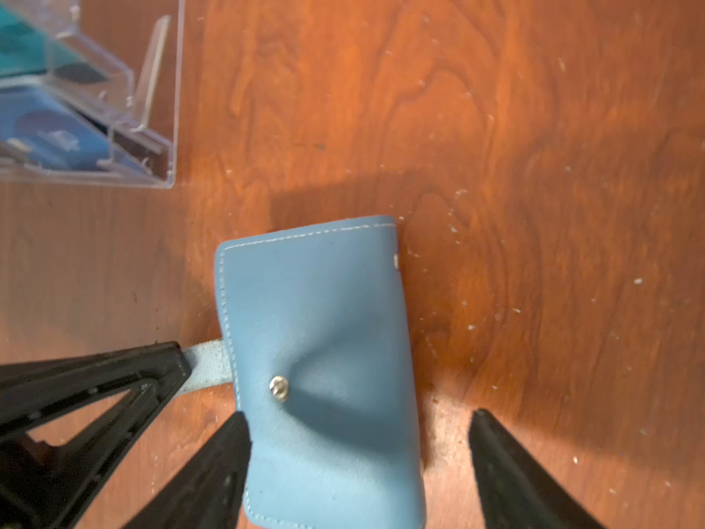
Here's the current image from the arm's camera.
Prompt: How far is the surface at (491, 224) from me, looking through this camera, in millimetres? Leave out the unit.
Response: 112

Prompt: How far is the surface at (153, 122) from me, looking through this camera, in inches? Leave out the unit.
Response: 6.4

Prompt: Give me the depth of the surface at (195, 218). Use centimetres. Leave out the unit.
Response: 16.2

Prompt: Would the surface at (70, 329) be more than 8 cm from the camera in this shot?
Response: yep

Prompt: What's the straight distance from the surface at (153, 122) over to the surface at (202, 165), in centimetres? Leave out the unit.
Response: 3.6

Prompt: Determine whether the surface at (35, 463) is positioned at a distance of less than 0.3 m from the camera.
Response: yep

